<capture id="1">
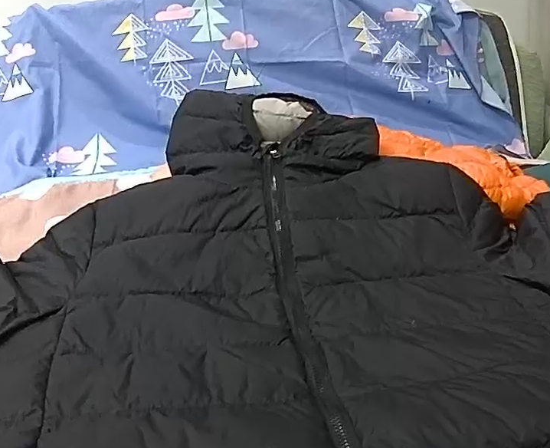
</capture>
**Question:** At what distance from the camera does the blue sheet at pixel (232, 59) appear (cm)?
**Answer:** about 114.5 cm

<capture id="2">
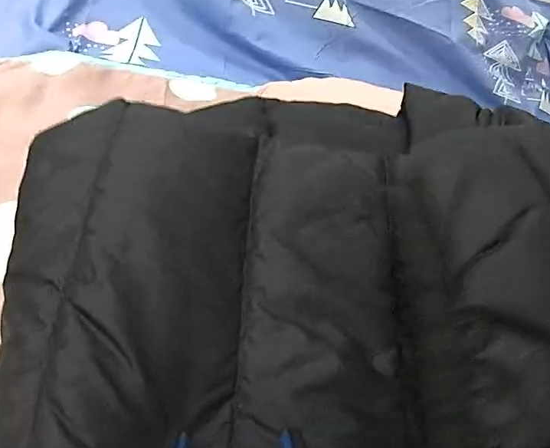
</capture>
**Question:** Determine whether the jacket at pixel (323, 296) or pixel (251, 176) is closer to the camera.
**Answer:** the jacket at pixel (323, 296)

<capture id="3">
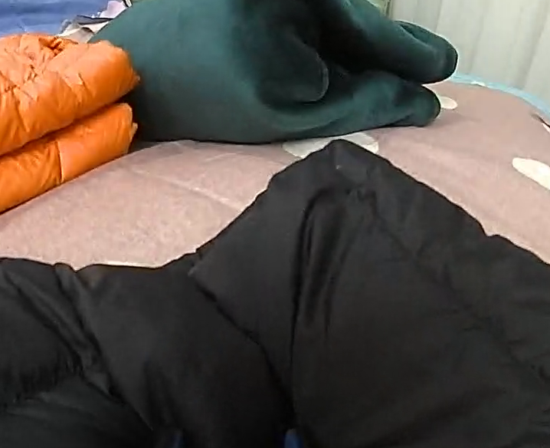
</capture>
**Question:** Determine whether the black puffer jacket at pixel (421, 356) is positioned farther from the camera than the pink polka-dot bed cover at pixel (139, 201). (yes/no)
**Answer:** no

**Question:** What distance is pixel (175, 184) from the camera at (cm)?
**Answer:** about 27.8 cm

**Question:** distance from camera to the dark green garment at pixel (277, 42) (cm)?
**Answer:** about 27.9 cm

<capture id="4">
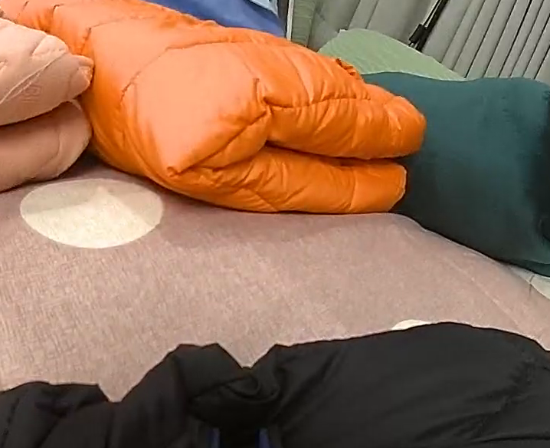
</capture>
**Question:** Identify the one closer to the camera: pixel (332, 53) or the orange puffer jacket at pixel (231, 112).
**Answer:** the orange puffer jacket at pixel (231, 112)

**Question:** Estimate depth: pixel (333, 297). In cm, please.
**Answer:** about 20.6 cm

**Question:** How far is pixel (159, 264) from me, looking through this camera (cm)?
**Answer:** about 18.4 cm

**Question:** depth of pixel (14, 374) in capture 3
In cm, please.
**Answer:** about 9.6 cm

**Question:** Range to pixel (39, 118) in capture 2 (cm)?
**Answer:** about 46.0 cm

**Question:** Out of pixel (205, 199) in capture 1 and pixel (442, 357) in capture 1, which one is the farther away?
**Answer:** pixel (205, 199) in capture 1

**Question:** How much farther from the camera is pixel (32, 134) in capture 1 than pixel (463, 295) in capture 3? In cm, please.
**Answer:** 91.0 cm

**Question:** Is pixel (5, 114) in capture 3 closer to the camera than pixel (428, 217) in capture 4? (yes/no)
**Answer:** yes

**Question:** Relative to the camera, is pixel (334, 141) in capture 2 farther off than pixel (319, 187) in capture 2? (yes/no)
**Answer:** yes

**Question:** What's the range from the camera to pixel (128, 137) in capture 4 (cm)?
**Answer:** about 20.7 cm

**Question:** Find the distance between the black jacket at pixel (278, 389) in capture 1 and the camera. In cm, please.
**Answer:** about 28.0 cm

